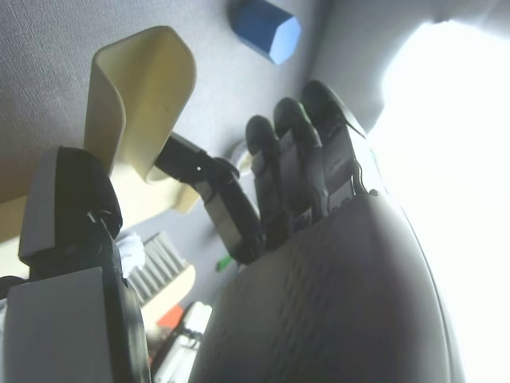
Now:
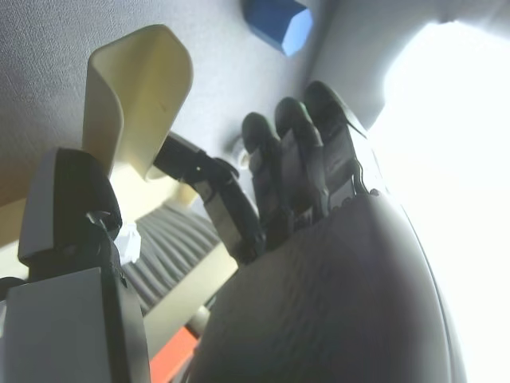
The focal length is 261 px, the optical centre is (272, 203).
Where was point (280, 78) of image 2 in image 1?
[276, 84]
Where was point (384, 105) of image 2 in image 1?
[383, 107]
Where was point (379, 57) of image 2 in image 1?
[376, 59]
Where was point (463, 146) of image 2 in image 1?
[465, 147]
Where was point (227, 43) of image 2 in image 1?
[216, 54]
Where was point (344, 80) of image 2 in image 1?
[342, 83]
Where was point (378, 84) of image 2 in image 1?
[375, 85]
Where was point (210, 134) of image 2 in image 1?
[207, 142]
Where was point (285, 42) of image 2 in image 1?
[273, 51]
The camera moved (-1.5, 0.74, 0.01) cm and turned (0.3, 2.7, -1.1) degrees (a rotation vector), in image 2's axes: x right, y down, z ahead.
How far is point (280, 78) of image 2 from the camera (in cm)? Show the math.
Same point in image 1: (276, 84)
Lens distortion: small
With the camera's turn undone = (276, 84) rotated by (-0.3, -2.7, 1.1) degrees = (266, 86)
Shift in x = 266 - 280 = -14 px
Pixels from centre = 266 - 272 = -6 px
Depth = (focal length * move right - pixels from centre * move ahead) / shift = (261 * (-1.5) - (-6) * 0.01) / (-14) = (-391.5 - (-0.06)) / (-14) = -391.44 / (-14) = 28.0 cm
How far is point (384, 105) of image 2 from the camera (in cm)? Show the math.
Same point in image 1: (383, 107)
Lens distortion: small
With the camera's turn undone = (383, 107) rotated by (-0.3, -2.7, 1.1) degrees = (370, 112)
Shift in x = 370 - 384 = -14 px
Pixels from centre = 370 - 272 = 98 px
Depth = (focal length * move right - pixels from centre * move ahead) / shift = (261 * (-1.5) - 98 * 0.01) / (-14) = (-391.5 - 0.98) / (-14) = -392.48 / (-14) = 28.0 cm
